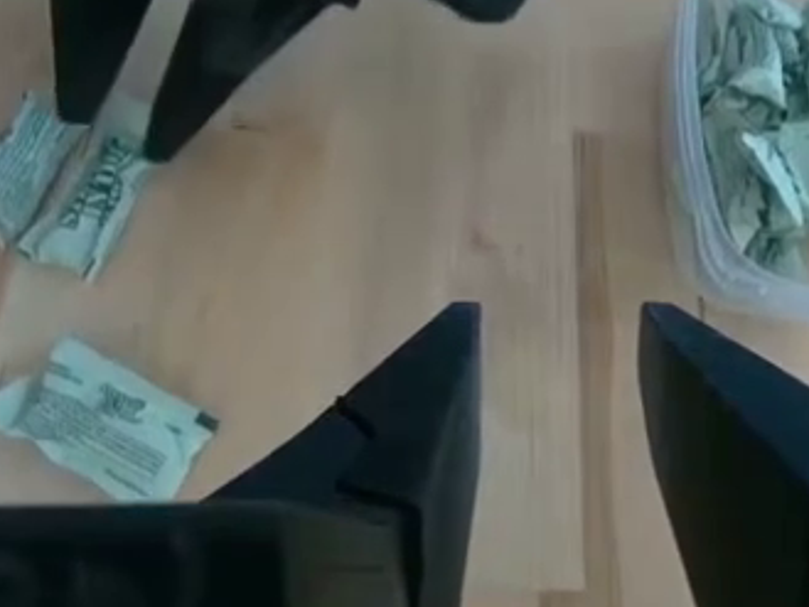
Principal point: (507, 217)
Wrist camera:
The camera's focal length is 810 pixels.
> Please provide the camera-relative position of the pale Stevia packet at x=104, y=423 as an (x, y, z) triple in m, using the convention x right, y down, z forward.
(-0.111, 0.060, 0.222)
